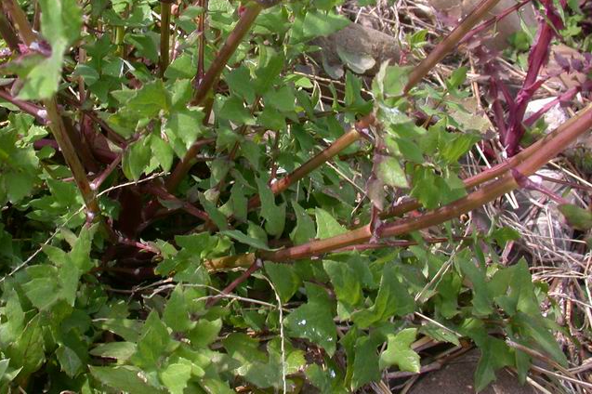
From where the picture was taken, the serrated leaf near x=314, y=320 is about 74.1 centimeters away.
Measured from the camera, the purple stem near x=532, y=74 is 105.1 centimeters away.
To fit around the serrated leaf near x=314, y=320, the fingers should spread 3.1 centimeters.
